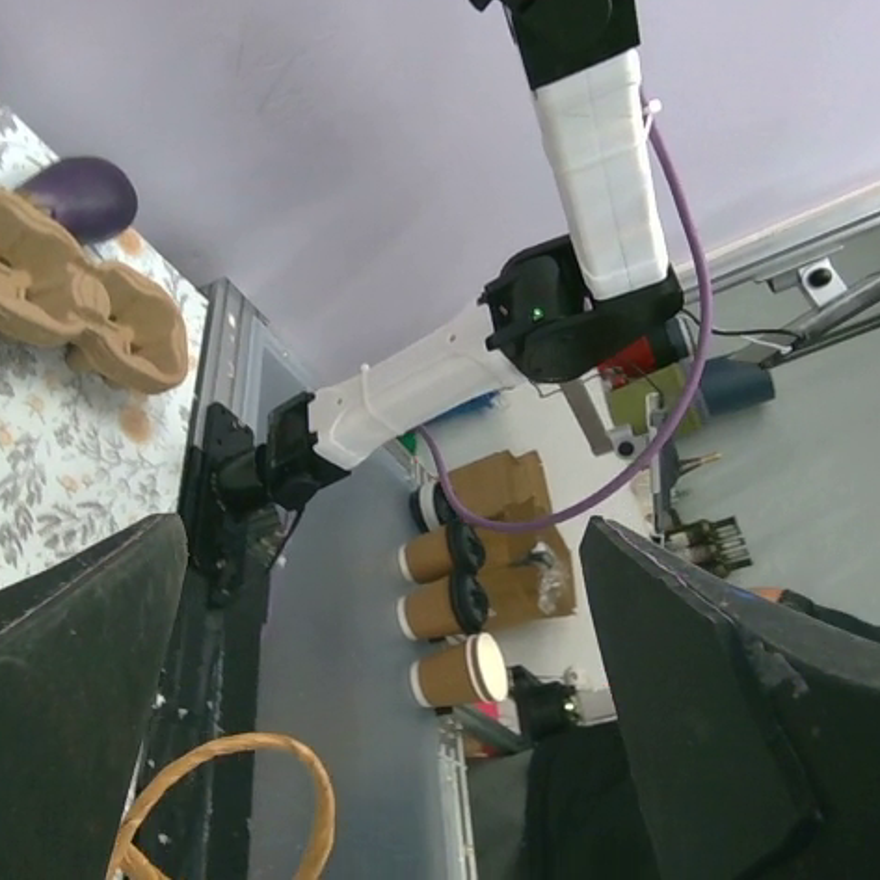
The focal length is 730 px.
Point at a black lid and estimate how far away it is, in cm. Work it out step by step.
Location: (467, 596)
Opposite edges: (468, 573), (468, 633)
Size in the image = 633 − 573 = 60 px
Real size ≈ 8.0 cm
Distance from the camera = focal length × real size ÷ size in the image = 730 × 8.0 ÷ 60 = 97.3 cm
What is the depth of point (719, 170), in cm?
79.9
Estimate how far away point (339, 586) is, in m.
0.889
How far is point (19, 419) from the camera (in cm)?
55.1
